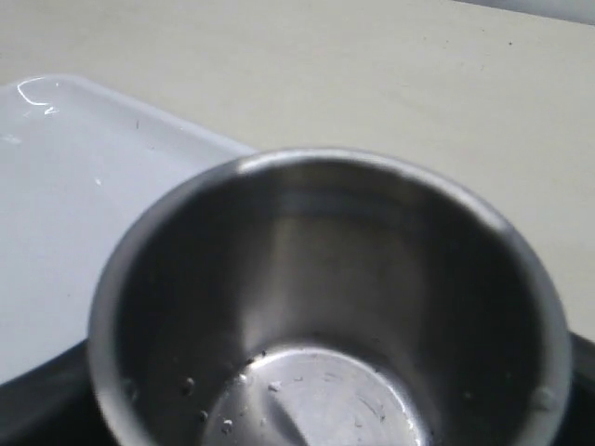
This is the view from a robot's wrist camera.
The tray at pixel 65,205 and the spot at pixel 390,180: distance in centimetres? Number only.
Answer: 16.2
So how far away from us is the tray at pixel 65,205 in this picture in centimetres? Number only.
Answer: 20.3
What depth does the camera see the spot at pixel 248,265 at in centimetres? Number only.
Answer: 10.9
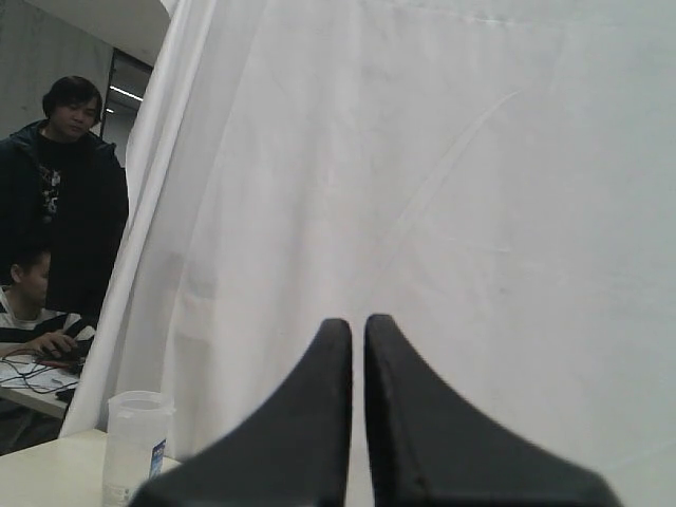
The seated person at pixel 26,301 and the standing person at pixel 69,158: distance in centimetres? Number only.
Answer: 57.9
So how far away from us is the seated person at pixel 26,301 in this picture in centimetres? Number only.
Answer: 191.4
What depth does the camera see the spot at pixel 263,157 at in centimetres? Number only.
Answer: 92.7
